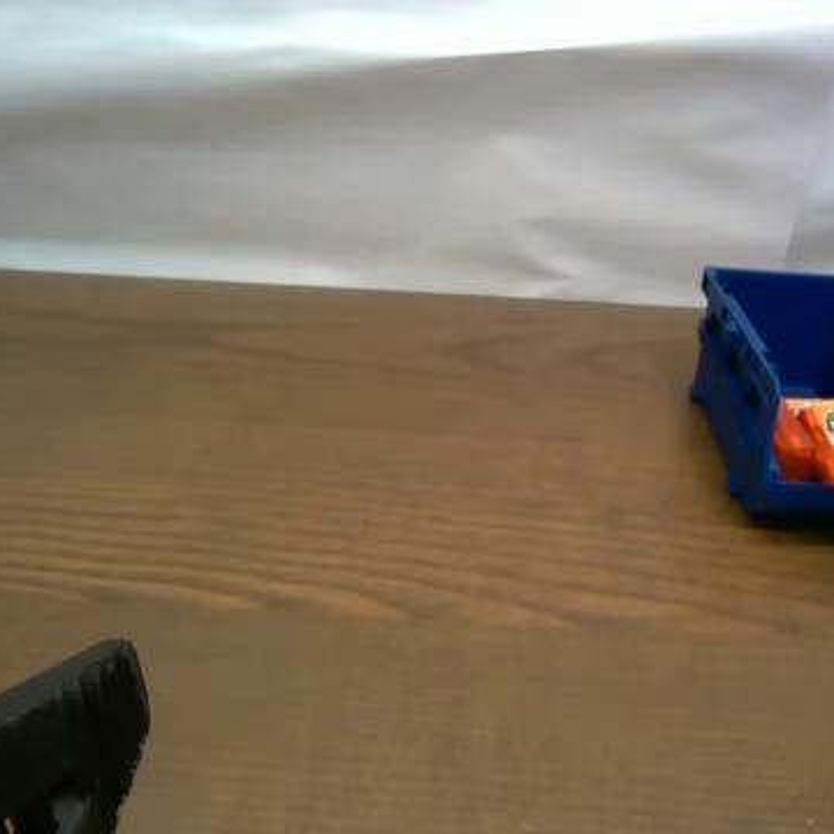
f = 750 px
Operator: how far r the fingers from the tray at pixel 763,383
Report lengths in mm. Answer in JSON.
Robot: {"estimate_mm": 306}
